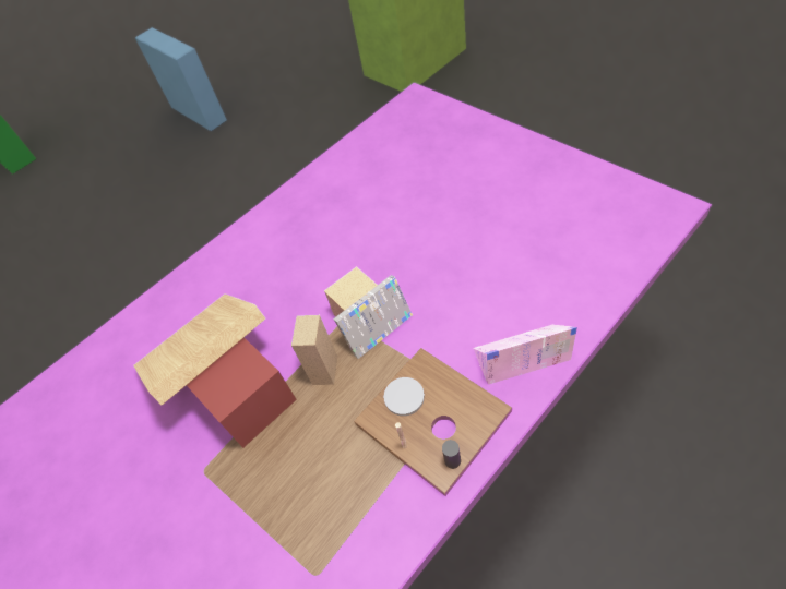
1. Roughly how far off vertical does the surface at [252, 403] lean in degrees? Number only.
1
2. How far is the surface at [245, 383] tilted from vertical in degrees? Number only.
90
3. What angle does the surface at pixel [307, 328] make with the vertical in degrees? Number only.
90
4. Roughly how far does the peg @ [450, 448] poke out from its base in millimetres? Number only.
39
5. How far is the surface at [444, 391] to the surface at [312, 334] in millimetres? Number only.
181
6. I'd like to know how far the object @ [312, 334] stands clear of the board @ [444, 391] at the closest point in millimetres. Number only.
63
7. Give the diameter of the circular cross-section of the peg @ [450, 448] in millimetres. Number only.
19
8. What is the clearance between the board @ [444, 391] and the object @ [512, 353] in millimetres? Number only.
12
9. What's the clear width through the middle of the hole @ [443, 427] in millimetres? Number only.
30
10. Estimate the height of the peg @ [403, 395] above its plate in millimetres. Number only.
7
